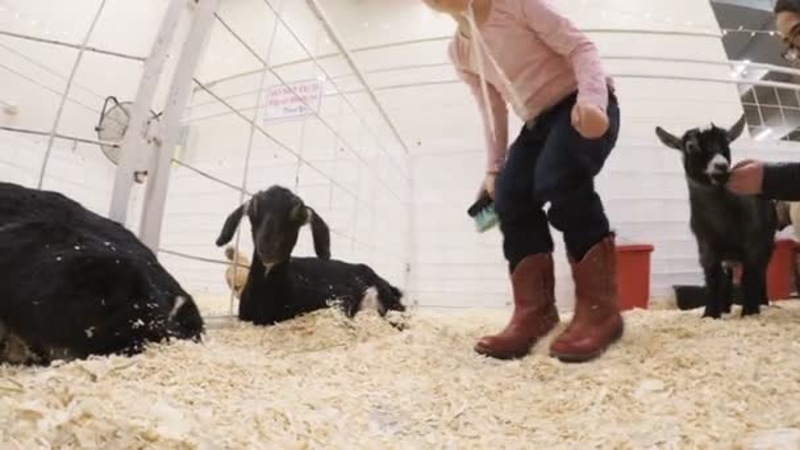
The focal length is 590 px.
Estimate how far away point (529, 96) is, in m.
1.171
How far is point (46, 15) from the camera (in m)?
2.484
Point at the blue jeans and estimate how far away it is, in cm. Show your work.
Location: (554, 184)
Endpoints: (512, 270), (575, 95)
Apparent span = √((575 − 512)² + (270 − 95)²) = 186 px
Real span ≈ 34.5 cm
Depth = focal length × real span ÷ apparent span = 590 × 34.5 ÷ 186 = 109.4 cm
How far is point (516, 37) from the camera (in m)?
1.133
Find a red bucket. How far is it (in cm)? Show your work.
Location: (633, 275)
Endpoints: (633, 245), (633, 308)
Apparent span = 308 − 245 = 63 px
Real span ≈ 22.6 cm
Depth = focal length × real span ÷ apparent span = 590 × 22.6 ÷ 63 = 211.7 cm
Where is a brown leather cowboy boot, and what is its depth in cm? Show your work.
Location: (592, 307)
Endpoints: (580, 361), (609, 236)
Apparent span = √((609 − 580)² + (361 − 236)²) = 128 px
Real span ≈ 23.2 cm
Depth = focal length × real span ÷ apparent span = 590 × 23.2 ÷ 128 = 106.9 cm
